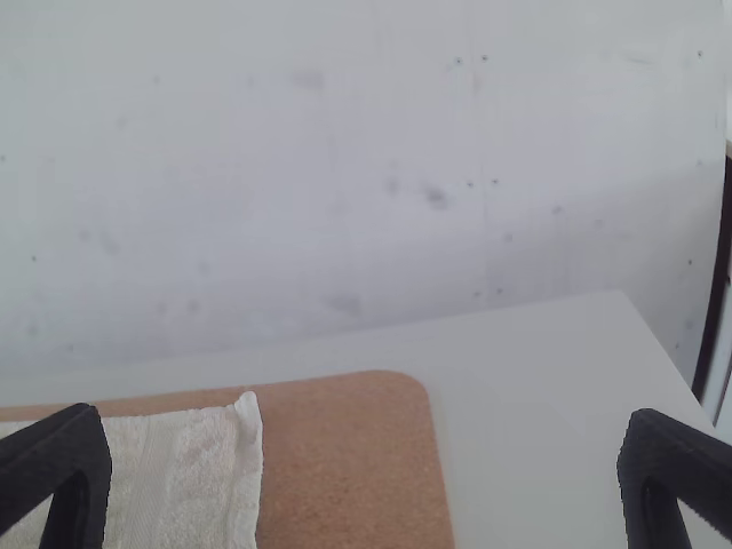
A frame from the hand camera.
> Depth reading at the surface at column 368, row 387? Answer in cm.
Roughly 42.9 centimetres from the viewpoint.
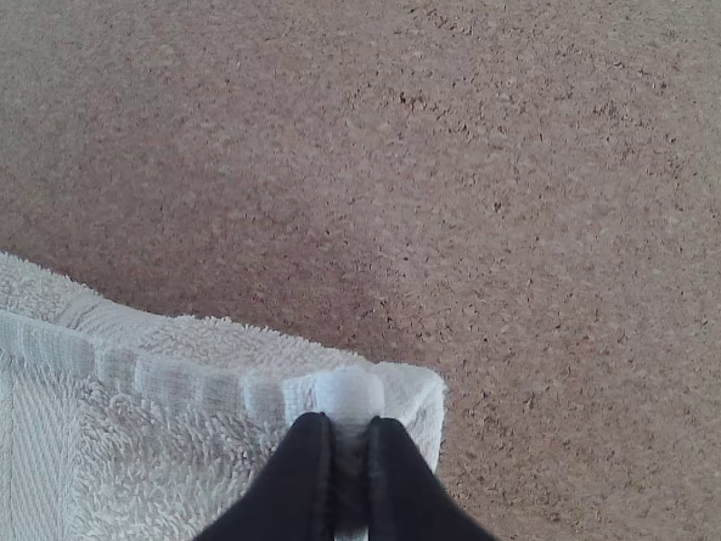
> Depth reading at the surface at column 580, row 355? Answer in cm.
Roughly 15.2 centimetres from the viewpoint.
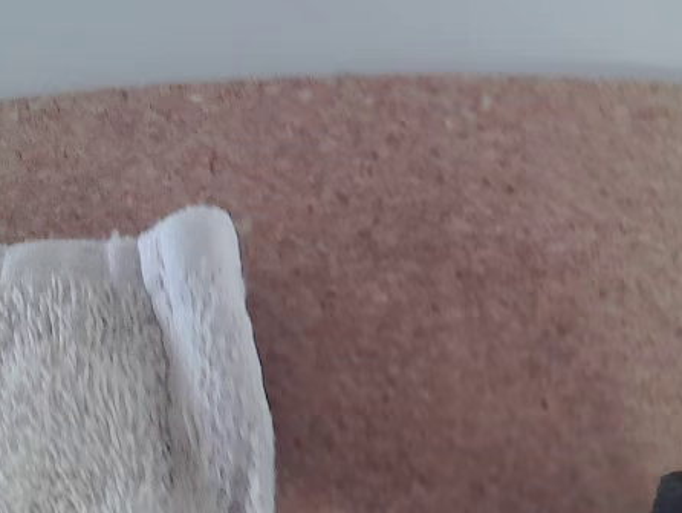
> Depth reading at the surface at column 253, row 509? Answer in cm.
Roughly 11.9 centimetres from the viewpoint.
